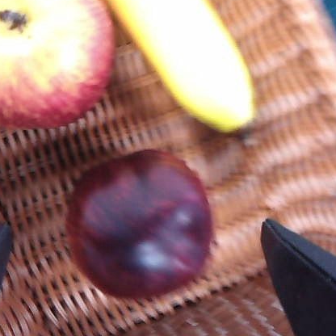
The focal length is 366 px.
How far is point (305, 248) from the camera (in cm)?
9.9
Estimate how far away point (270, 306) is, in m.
0.173
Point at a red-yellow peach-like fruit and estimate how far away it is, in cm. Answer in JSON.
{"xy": [23, 37], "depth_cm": 12.7}
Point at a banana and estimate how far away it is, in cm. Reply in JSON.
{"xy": [168, 30], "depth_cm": 15.8}
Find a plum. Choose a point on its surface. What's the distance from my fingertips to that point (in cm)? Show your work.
Where the fingertips would meet: pixel (140, 231), depth: about 12.3 cm
Plum: pixel (140, 223), depth: about 12.5 cm
Forward = object depth - fingertip depth = 12.5 - 12.3 = 0.2 cm
Right of the fingertips: about 0.0 cm
Down from the fingertips: about -0.2 cm
Distance = sqrt(forward^2 + right^2 + down^2) = sqrt(0.2^2 + 0.0^2 + (-0.2)^2) = 0.3 cm
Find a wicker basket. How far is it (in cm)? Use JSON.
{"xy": [293, 152], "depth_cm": 17.0}
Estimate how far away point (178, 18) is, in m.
0.158
